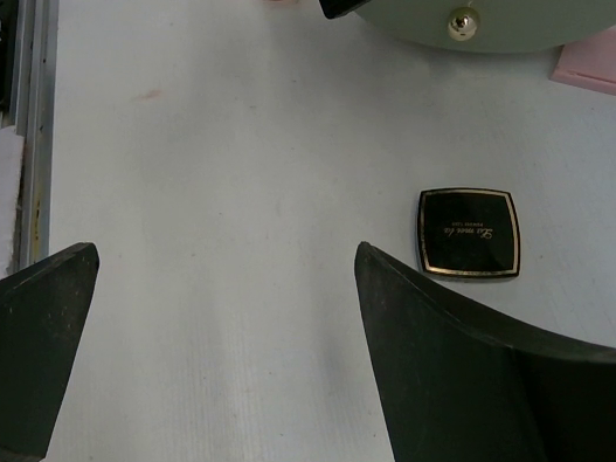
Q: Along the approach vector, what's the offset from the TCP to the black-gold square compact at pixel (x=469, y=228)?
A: 11.0 centimeters ahead.
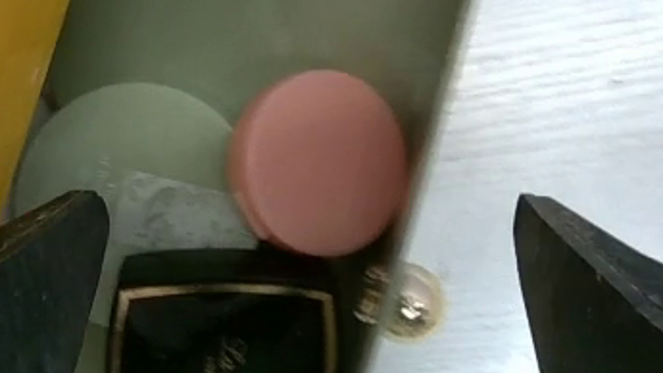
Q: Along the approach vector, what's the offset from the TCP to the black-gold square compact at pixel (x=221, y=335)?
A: 0.6 centimeters ahead.
